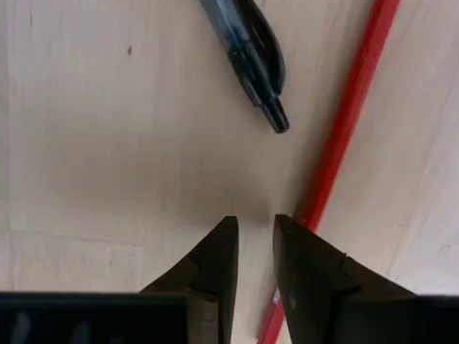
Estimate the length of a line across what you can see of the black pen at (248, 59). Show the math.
True size ≈ 1.5 cm
Edges: (232, 68), (279, 45)
Apparent size = √((279 − 232)² + (68 − 45)²) = 52 px
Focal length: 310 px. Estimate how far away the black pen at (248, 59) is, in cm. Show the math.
Distance = focal length × true size ÷ apparent size = 310 × 1.5 ÷ 52 = 8.9 cm
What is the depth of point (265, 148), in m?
0.10
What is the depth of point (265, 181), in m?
0.11
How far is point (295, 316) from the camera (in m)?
0.08
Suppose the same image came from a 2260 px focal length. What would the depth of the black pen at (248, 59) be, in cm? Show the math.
Distance = focal length × true size ÷ apparent size = 2260 × 1.5 ÷ 52 = 65.2 cm
